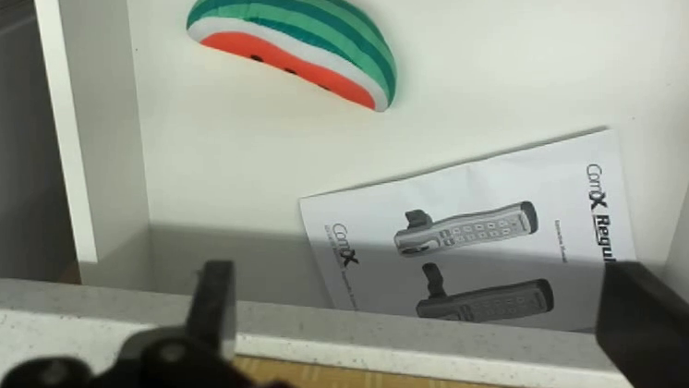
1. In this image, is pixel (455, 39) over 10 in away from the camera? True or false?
true
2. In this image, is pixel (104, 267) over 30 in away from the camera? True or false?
false
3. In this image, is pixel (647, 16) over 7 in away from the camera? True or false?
true
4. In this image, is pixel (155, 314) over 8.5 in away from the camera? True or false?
true
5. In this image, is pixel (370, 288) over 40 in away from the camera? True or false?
false
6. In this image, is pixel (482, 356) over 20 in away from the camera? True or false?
false
